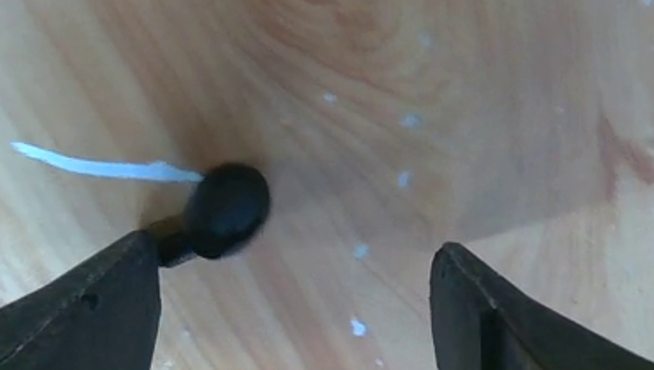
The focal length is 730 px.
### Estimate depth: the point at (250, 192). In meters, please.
0.139 meters.

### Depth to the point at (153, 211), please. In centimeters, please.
14.4 centimeters.

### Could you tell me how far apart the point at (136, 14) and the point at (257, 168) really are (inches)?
1.5 inches.

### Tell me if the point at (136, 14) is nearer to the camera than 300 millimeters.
Yes.

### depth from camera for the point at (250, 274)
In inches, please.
6.2 inches.

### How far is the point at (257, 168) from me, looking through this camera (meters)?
0.139 meters.

